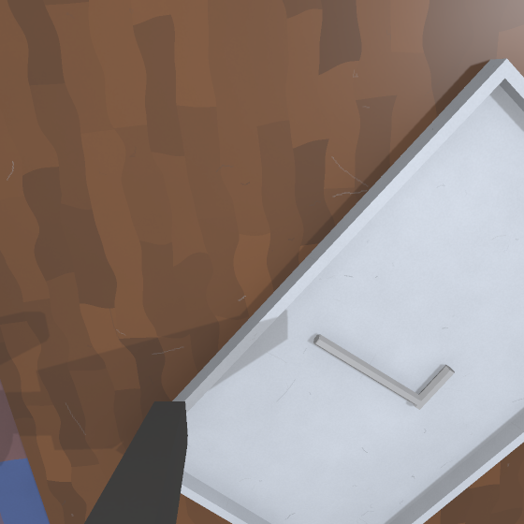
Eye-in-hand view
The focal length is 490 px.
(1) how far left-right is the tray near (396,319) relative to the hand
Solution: It comes to 1.2 inches right.
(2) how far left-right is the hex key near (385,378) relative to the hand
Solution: It comes to 1.1 inches right.
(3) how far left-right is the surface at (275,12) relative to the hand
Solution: It comes to 0.8 inches left.
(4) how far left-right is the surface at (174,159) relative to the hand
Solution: It comes to 2.3 inches left.
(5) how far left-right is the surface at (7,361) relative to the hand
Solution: It comes to 5.3 inches left.
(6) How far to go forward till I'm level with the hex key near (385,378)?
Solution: Still 3.4 inches.
